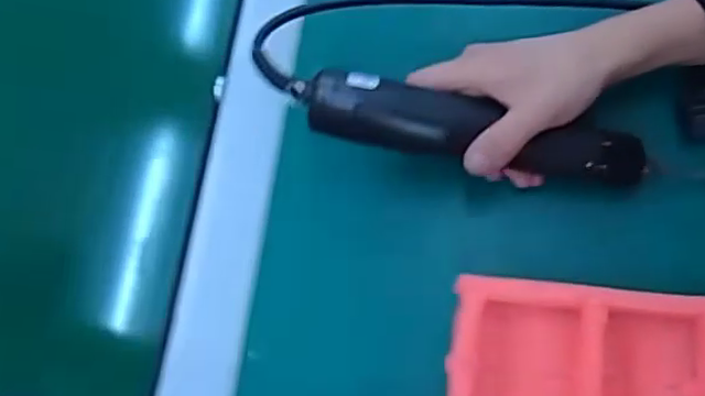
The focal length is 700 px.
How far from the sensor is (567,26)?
43.4 cm

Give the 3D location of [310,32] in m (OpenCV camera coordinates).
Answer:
(-0.024, -0.104, 0.435)

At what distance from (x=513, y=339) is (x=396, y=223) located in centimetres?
13.1

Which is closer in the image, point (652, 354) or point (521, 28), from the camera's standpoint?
point (652, 354)

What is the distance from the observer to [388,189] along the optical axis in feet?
1.604

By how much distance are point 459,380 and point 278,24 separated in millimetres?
231

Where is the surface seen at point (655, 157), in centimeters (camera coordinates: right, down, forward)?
(18.5, -2.4, 40.3)

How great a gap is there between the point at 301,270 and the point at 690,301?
0.829 feet

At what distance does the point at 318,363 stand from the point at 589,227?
204mm

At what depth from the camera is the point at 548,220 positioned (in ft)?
1.546

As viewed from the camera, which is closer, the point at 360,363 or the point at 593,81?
the point at 593,81

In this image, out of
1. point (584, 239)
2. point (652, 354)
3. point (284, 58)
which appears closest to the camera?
point (652, 354)

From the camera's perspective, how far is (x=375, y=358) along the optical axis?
0.489 m

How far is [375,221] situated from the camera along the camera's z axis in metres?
0.492

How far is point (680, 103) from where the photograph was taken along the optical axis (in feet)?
1.300

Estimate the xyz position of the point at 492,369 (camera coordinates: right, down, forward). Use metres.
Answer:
(0.079, 0.093, 0.390)

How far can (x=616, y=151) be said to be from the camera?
38.8 cm

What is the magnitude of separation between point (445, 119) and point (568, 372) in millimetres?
154

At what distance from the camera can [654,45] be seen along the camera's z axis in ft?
1.243

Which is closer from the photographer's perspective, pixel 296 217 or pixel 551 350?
pixel 551 350

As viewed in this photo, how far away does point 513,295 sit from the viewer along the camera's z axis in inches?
14.69

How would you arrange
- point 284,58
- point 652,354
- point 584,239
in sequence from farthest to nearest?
point 584,239, point 284,58, point 652,354

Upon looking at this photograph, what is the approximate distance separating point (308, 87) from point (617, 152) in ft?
0.591
